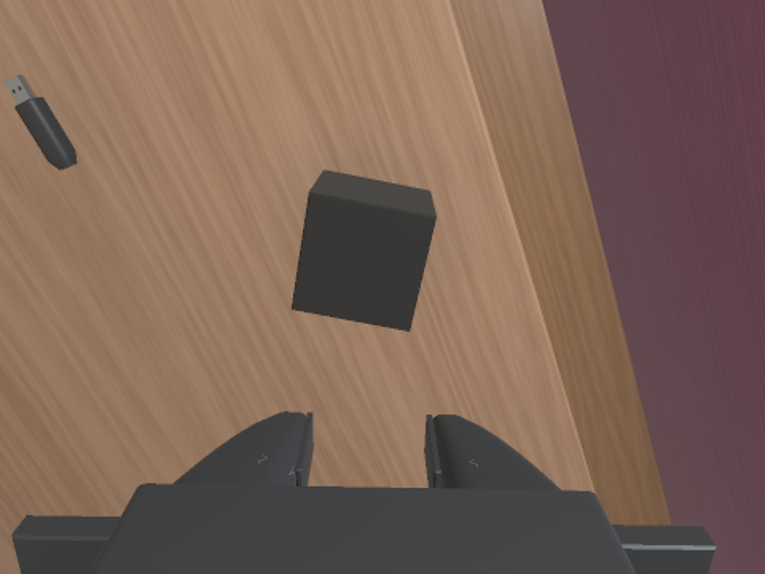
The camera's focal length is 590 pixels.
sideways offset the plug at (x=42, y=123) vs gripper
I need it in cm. About 16.2 centimetres to the left, I think.
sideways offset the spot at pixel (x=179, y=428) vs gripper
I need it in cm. About 12.2 centimetres to the left, I think.
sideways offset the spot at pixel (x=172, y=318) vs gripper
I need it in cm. About 11.6 centimetres to the left, I think.
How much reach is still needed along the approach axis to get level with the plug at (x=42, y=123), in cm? 16.4 centimetres or so.
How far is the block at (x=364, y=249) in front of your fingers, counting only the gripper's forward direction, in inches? About 4.5 inches.
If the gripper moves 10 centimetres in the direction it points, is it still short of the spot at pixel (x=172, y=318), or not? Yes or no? Yes.
